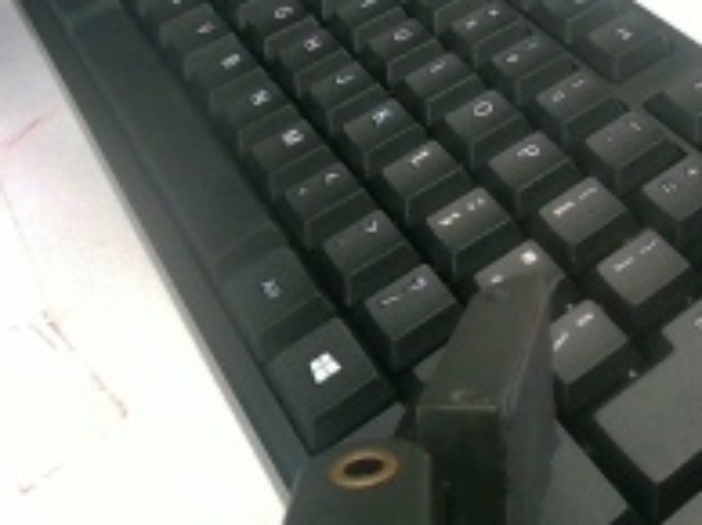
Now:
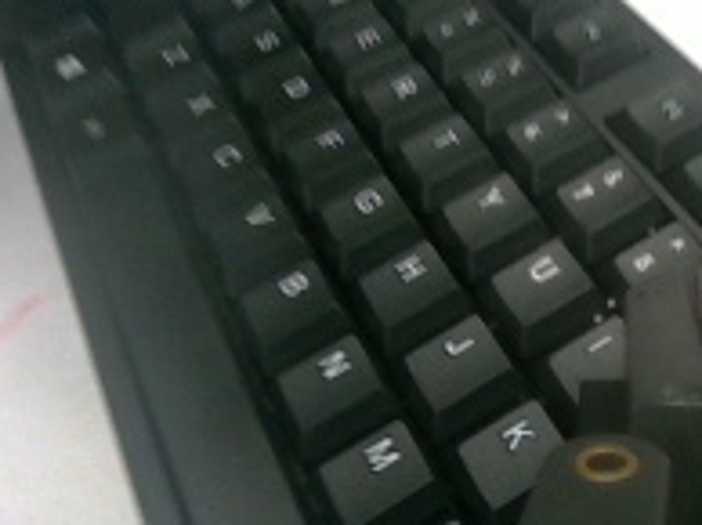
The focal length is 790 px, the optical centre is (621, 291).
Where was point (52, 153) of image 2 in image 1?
[48, 16]
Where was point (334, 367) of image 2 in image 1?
[261, 100]
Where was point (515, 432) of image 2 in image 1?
[383, 117]
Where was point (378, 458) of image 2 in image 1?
[291, 140]
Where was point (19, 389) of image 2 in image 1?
[33, 170]
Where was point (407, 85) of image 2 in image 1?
out of view
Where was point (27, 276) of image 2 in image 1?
[32, 107]
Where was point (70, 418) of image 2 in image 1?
[73, 181]
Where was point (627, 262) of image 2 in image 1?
[461, 26]
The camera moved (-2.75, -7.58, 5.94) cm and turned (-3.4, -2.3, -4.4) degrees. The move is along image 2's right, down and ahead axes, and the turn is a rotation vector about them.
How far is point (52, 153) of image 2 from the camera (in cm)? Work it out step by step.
Same point in image 1: (48, 16)
Lens distortion: small
Corrected for the turn = (48, 16) rotated by (3.4, 2.3, 4.4) degrees = (106, -72)
Parallax in y = -72 − 153 = -225 px
Pixels from centre = -72 − 291 = -363 px
Depth = (focal length × move down − pixels from centre × move ahead) / parallax = (790 × (-7.58) − (-363) × 5.94) / (-225) = (-5988.2 − (-2156.22)) / (-225) = -3831.98 / (-225) = 17.0 cm
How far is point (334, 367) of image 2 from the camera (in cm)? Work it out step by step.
Same point in image 1: (261, 100)
Lens distortion: small
Corrected for the turn = (261, 100) rotated by (3.4, 2.3, 4.4) degrees = (310, 27)
Parallax in y = 27 − 367 = -340 px
Pixels from centre = 27 − 291 = -264 px
Depth = (focal length × move down − pixels from centre × move ahead) / parallax = (790 × (-7.58) − (-264) × 5.94) / (-340) = (-5988.2 − (-1568.16)) / (-340) = -4420.04 / (-340) = 13.0 cm
